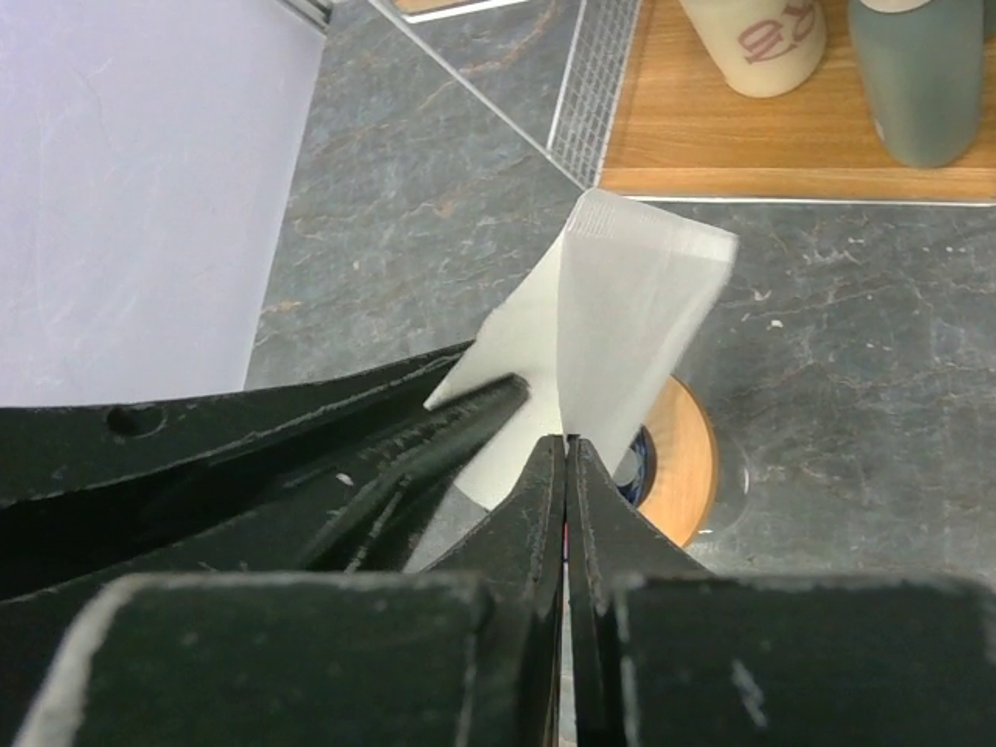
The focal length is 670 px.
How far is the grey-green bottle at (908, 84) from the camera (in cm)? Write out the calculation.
Actual size: about 6.0 cm
Edge pixels: (864, 84), (981, 84)
Size in pixels = 981 - 864 = 117 px
Depth = focal length * actual size / size in pixels = 670 * 6.0 / 117 = 34.4 cm
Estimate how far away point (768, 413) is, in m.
0.47
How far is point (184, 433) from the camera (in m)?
0.12
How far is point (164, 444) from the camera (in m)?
0.12
